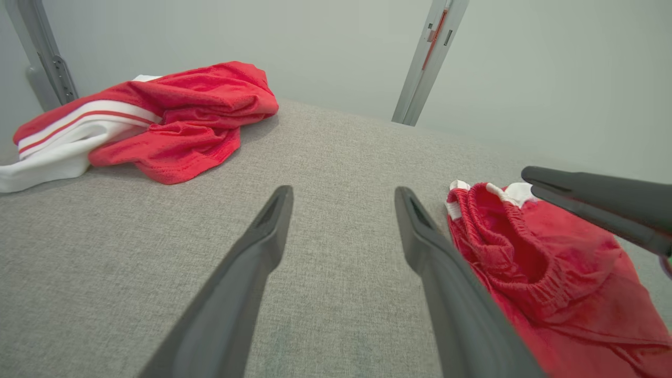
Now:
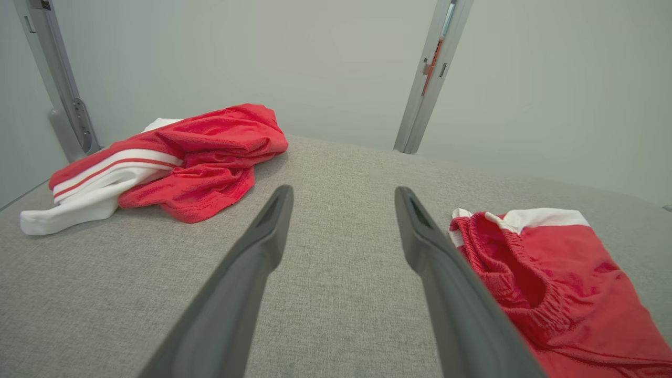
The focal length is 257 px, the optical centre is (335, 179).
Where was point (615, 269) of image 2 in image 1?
[616, 247]
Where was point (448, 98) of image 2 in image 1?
[452, 69]
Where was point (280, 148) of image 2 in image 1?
[269, 110]
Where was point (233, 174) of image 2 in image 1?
[216, 134]
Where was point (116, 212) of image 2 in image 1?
[88, 170]
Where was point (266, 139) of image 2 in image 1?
[254, 98]
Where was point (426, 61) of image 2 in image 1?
[431, 26]
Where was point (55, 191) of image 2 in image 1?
[21, 146]
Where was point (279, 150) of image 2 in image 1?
[268, 112]
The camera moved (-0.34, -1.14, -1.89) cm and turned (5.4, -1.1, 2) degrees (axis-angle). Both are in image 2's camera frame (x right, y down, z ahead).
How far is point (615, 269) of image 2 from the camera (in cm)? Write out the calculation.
Match in image 1: (616, 247)
Lens distortion: too large to triangulate
Depth by eye ~ 21.2 cm
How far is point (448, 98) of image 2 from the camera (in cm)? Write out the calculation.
Match in image 1: (452, 69)
Lens distortion: small
Corrected for the turn = (452, 69) rotated by (-5.4, 1.1, -2) degrees = (450, 92)
Disparity in y = 92 - 98 = -6 px, too small to triangulate
Depth by eye ~ 69.1 cm
